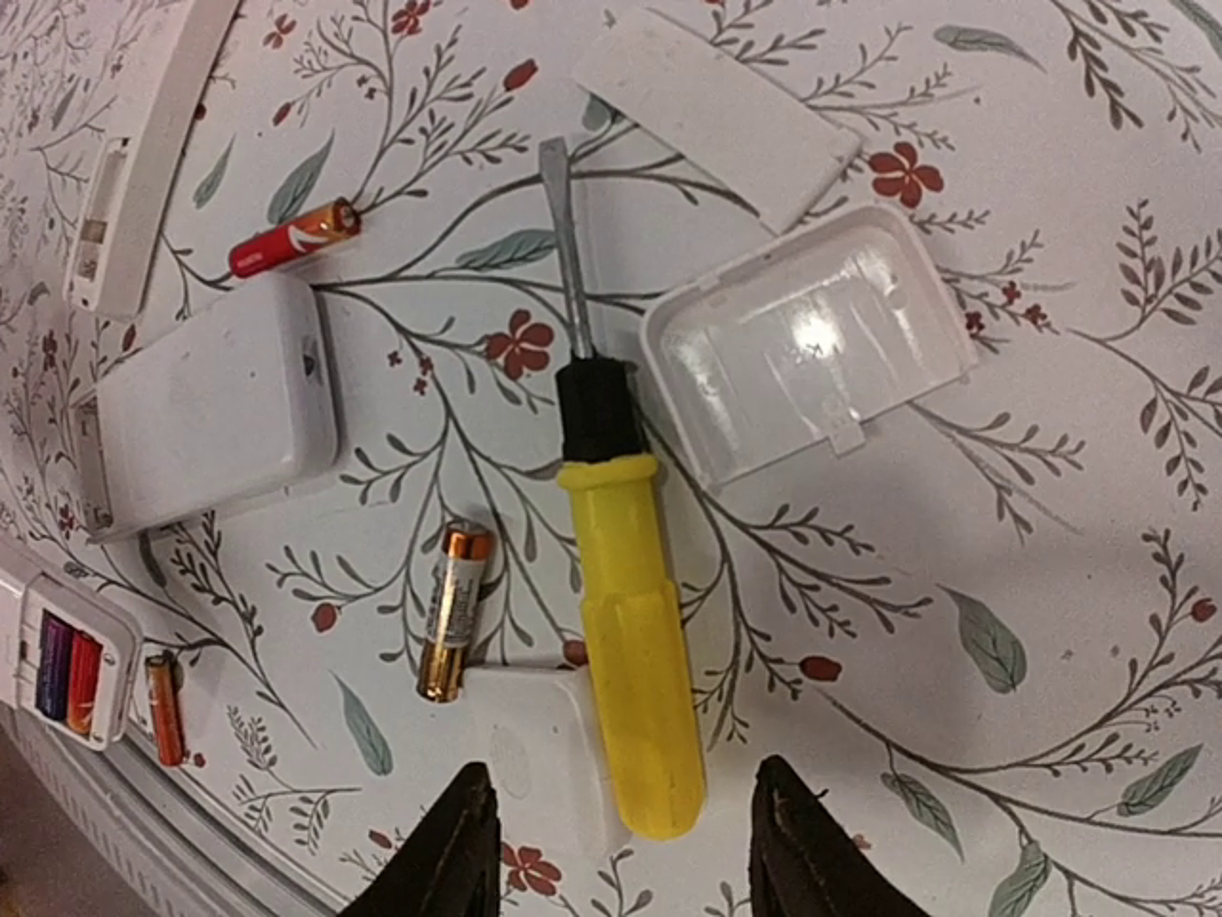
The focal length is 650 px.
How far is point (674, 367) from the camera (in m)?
0.13
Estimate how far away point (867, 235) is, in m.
0.11
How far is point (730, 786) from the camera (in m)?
0.13
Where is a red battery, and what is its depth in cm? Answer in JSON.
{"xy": [329, 224], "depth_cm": 14.3}
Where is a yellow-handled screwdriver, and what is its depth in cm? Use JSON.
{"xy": [631, 610], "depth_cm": 11.7}
